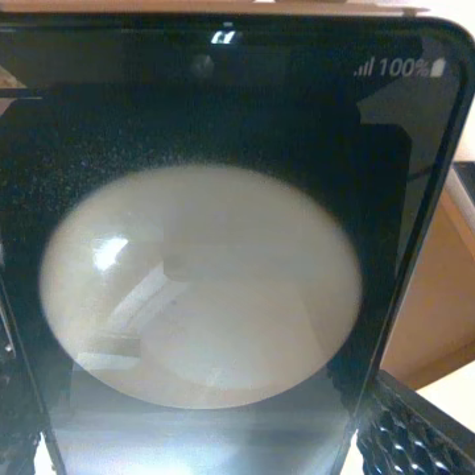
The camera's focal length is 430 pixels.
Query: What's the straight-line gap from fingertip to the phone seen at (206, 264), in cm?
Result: 3.8
